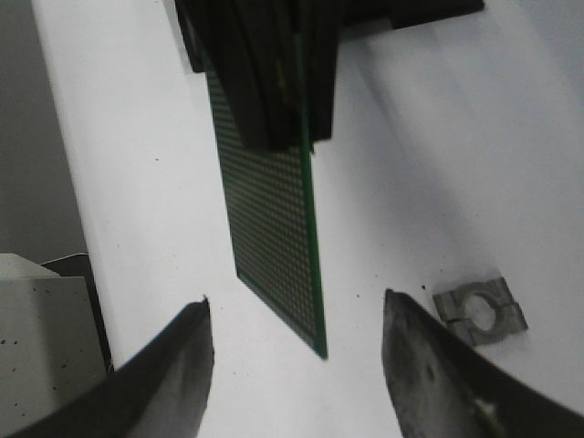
**Question:** So how far is the point at column 172, row 240 from the point at column 244, row 183 in inches? Round it. Leave out the unit.
**Answer:** 7

**Question:** From where the camera stands, is the point at column 578, row 123 or the point at column 244, row 183 closer?
**Answer:** point at column 244, row 183

**Question:** Identify the one closer to the camera: the point at column 388, row 97 or the point at column 172, row 240.
**Answer:** point at column 172, row 240

**Question:** Compute the depth of the point at column 297, row 354 in camera coordinates. Use inches. Round it. Leave out the unit.
**Answer:** 12

